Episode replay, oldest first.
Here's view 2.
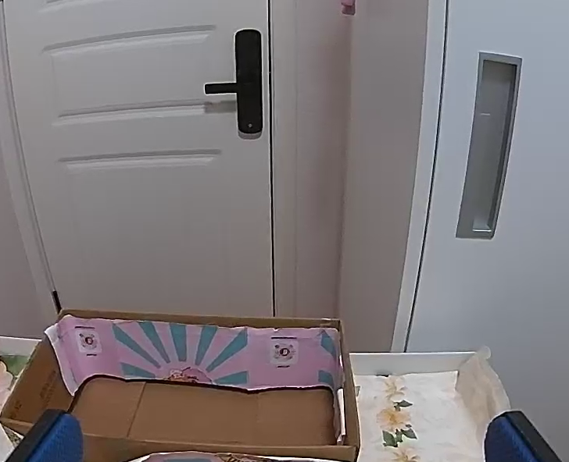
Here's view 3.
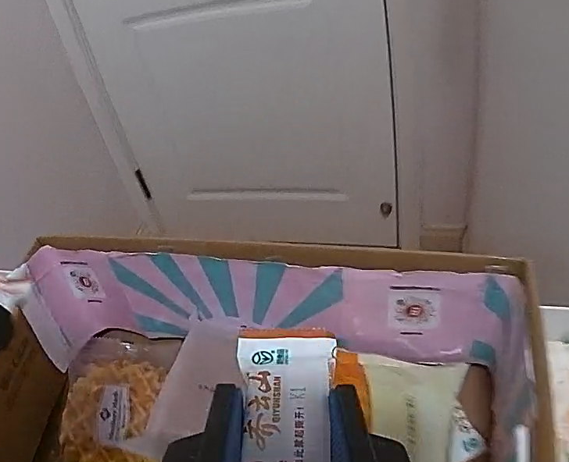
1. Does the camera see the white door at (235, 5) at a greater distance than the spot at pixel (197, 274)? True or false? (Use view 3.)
true
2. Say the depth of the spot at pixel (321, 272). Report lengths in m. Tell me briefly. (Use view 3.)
Looks like 0.252 m.
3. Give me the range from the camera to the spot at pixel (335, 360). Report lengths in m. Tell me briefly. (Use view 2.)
Looks like 0.494 m.
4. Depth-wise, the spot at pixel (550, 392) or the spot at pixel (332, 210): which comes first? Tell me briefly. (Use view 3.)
Pretty sure it's the spot at pixel (550, 392).
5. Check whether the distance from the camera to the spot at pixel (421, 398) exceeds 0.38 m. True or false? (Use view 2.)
true
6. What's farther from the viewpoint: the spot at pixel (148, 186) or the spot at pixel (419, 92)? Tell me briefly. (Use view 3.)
I think the spot at pixel (148, 186).
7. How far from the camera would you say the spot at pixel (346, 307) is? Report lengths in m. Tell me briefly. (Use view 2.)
The camera is 1.173 m from the spot at pixel (346, 307).
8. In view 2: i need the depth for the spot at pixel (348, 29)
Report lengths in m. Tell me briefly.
Maybe 1.120 m.
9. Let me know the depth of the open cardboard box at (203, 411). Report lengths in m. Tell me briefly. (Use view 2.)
Roughly 0.490 m.
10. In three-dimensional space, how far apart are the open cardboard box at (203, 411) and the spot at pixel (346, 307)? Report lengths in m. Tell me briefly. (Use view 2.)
It comes to 0.725 m.
